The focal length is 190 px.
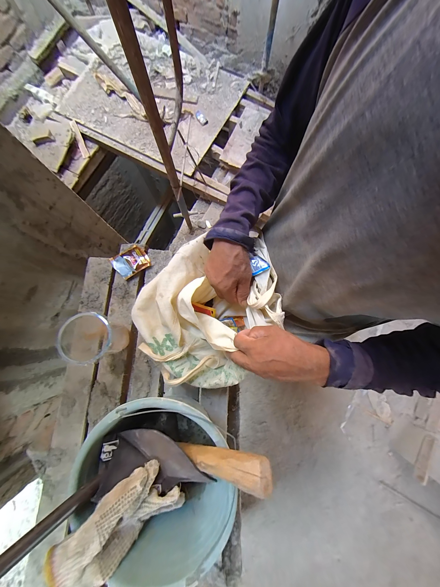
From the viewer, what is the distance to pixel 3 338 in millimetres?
572

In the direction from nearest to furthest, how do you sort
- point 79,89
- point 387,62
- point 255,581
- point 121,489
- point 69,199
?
point 387,62, point 121,489, point 69,199, point 255,581, point 79,89

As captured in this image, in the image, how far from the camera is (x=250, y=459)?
0.233 meters

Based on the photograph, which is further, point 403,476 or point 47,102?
point 47,102

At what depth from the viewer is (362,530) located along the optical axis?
1087 millimetres

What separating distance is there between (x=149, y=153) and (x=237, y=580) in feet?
6.249

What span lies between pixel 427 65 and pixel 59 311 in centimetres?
94.7

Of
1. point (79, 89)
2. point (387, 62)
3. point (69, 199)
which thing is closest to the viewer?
point (387, 62)

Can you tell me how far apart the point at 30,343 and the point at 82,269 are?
300 mm

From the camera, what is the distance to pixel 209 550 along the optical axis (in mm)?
282

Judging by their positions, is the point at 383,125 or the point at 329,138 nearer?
the point at 383,125

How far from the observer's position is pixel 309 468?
1138 mm

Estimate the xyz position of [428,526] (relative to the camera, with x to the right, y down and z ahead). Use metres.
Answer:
(1.198, 1.336, 1.105)

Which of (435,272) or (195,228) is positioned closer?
(435,272)

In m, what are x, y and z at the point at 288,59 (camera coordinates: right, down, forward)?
(0.552, -1.879, 1.546)

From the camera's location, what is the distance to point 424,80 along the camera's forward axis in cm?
12.6

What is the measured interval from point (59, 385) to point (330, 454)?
60.03 inches

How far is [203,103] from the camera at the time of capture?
136.3 cm

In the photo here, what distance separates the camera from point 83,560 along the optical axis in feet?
0.842

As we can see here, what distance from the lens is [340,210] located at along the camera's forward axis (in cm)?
20.9

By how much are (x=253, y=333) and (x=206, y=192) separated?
4.053ft

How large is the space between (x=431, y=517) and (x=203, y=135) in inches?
107.87

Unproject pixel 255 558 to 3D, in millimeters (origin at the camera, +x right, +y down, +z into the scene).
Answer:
(200, 1500, 1090)
